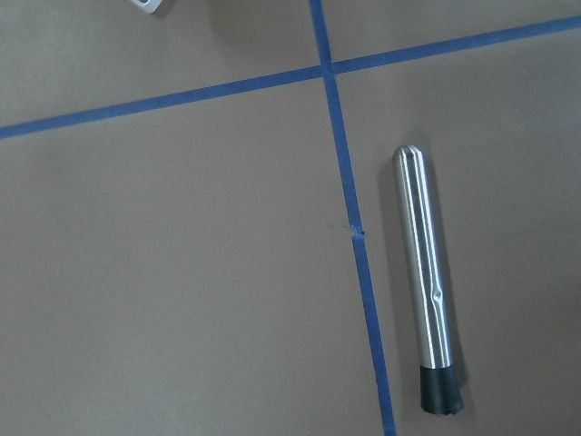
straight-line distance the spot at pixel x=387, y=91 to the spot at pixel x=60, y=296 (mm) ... 328
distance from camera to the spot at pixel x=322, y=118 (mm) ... 350
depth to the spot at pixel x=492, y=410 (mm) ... 349
